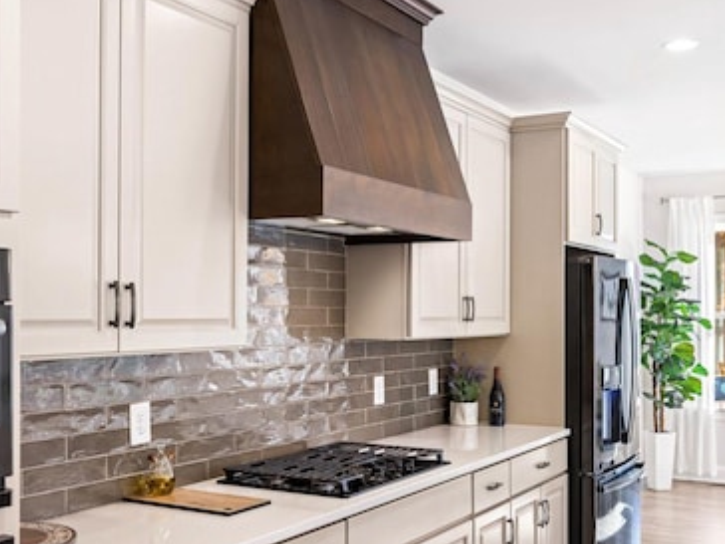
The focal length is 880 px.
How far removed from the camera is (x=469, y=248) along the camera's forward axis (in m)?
3.97

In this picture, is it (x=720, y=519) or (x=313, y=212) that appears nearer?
(x=313, y=212)

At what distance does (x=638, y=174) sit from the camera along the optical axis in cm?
745

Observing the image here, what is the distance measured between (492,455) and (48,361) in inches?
70.4

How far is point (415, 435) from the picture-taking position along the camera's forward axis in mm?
3956

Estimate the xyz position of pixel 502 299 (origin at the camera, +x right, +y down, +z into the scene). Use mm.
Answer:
(687, 137, 4290)

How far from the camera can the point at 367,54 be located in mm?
2977

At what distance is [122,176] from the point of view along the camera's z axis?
222cm

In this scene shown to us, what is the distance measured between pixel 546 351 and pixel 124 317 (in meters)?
2.55

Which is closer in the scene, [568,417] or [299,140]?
[299,140]

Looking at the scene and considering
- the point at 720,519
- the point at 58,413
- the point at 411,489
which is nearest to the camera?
the point at 58,413

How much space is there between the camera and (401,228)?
9.50ft

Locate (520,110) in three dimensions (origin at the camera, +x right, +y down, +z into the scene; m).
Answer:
(0.93, -0.94, 5.17)

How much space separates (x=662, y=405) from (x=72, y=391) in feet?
18.2

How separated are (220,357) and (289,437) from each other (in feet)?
1.65

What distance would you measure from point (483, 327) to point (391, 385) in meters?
0.53

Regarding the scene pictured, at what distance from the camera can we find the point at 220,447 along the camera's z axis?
2.90 metres

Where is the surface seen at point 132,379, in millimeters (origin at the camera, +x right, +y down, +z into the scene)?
(-669, 315, 2591)

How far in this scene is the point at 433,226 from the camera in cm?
307

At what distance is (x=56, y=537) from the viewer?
2.00 meters

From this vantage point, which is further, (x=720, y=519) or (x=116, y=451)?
(x=720, y=519)

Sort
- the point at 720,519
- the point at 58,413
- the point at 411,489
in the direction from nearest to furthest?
the point at 58,413
the point at 411,489
the point at 720,519

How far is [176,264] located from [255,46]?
710 millimetres
